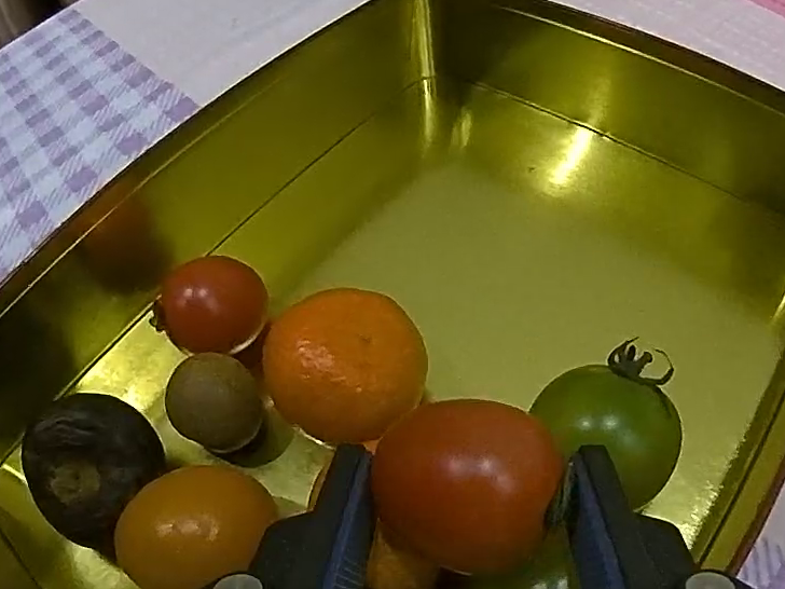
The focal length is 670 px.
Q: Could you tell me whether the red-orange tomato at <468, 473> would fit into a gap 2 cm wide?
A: no
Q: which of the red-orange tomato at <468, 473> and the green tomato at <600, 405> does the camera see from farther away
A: green tomato
